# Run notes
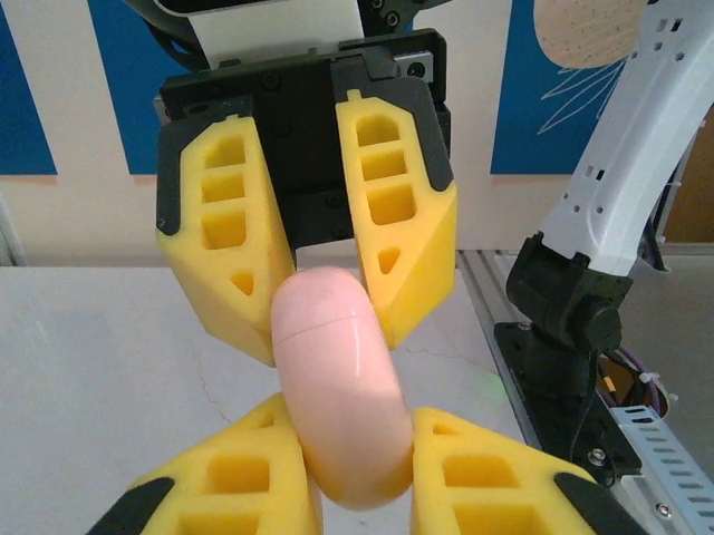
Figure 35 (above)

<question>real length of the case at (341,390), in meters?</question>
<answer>0.042 meters</answer>
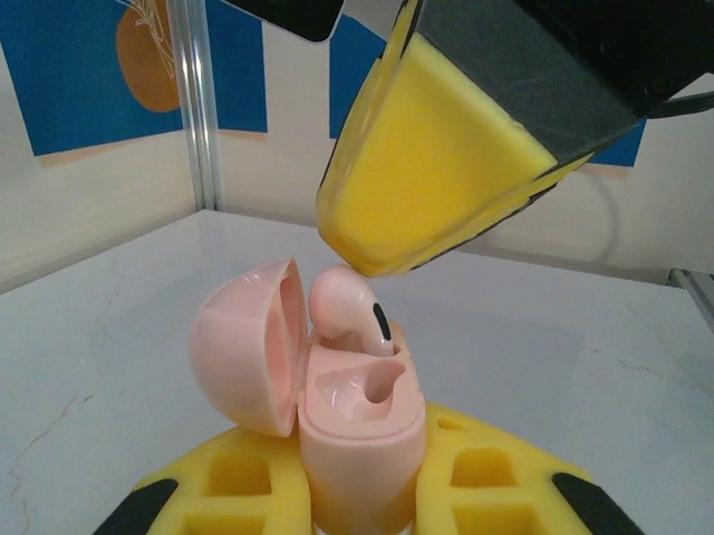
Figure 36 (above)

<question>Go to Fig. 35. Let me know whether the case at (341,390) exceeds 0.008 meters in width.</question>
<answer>Yes</answer>
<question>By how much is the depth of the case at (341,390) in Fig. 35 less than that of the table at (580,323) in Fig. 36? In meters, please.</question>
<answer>0.374 meters</answer>
